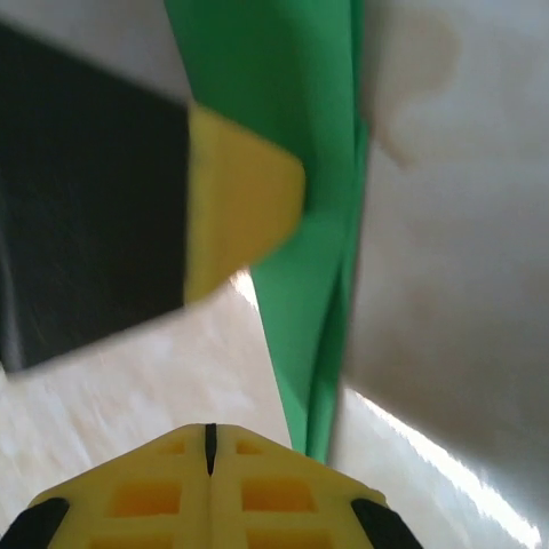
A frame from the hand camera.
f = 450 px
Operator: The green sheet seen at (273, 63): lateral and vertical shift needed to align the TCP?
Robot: Right 15 mm / up 72 mm.
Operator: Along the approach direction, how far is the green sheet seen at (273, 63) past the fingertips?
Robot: 49 mm.
